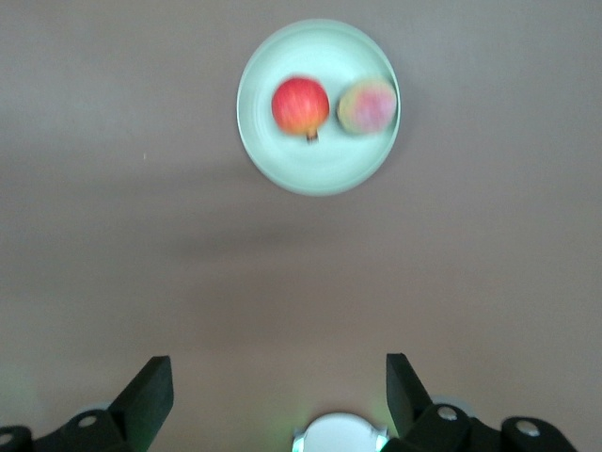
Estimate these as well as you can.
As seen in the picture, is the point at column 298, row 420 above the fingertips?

no

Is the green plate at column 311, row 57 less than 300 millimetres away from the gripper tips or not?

no

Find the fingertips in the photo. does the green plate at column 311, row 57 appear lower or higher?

higher

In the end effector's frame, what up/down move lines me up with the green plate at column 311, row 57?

251 millimetres up

